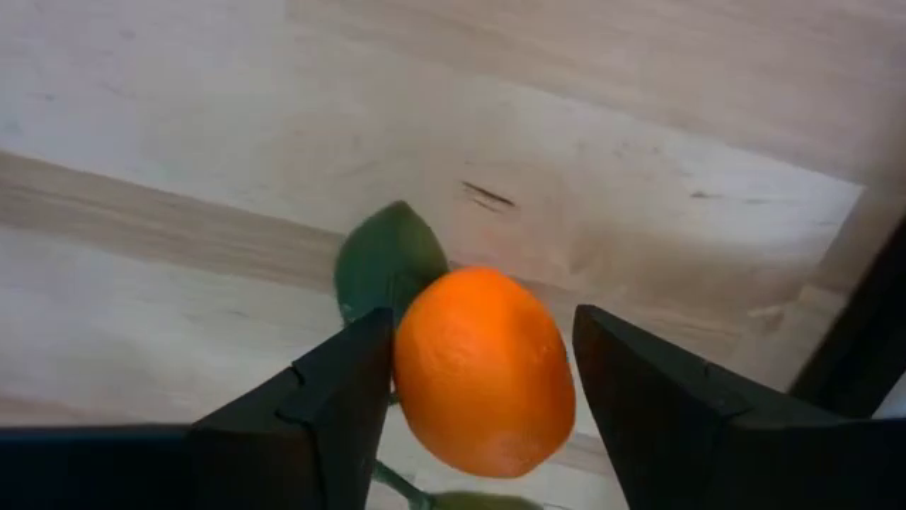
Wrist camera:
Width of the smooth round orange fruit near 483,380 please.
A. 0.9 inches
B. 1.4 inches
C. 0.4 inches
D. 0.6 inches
B

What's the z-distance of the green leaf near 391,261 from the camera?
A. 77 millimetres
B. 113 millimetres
B

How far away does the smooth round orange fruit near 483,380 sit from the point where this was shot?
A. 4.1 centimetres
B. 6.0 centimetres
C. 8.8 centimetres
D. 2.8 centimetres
C

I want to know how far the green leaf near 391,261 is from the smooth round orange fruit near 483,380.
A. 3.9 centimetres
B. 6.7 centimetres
A

